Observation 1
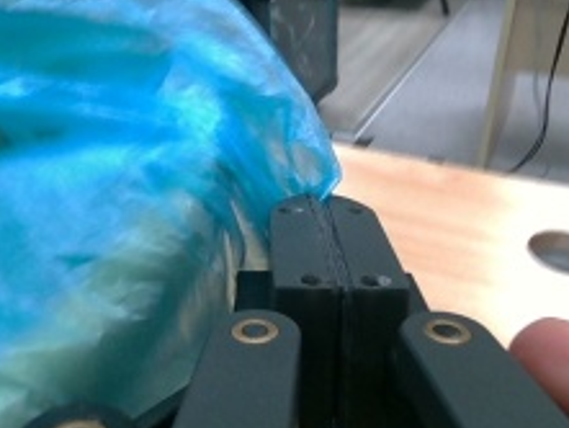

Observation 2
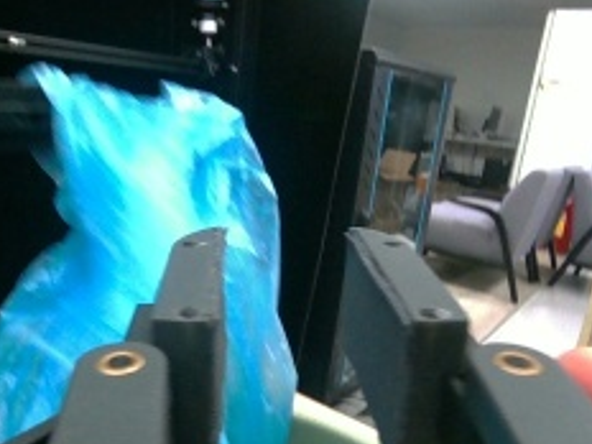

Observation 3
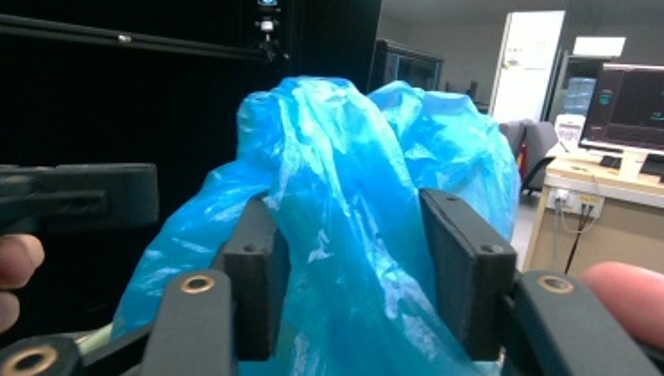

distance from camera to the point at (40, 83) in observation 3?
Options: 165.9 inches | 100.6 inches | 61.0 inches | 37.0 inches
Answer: 37.0 inches
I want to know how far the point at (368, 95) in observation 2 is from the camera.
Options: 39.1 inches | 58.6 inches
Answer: 58.6 inches
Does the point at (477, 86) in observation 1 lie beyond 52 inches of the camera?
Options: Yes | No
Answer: Yes
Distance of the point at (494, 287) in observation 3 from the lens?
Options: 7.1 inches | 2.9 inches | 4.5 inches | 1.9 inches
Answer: 2.9 inches
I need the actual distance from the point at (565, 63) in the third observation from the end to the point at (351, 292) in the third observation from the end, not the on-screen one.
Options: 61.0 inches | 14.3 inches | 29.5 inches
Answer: 61.0 inches
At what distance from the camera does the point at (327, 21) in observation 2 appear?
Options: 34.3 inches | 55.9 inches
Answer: 55.9 inches
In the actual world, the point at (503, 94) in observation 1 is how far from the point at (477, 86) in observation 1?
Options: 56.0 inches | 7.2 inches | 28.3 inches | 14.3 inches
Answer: 28.3 inches
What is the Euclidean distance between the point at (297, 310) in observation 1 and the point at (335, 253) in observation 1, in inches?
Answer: 0.6 inches
